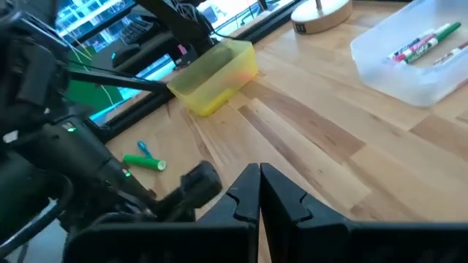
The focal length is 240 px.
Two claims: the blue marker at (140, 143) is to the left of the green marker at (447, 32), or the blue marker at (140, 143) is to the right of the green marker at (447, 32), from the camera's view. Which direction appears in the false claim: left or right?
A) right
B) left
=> A
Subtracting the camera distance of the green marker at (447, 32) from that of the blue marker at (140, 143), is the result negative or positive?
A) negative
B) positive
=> B
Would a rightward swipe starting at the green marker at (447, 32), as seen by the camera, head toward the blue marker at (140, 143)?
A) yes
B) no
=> B
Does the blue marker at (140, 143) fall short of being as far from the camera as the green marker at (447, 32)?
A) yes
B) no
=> B
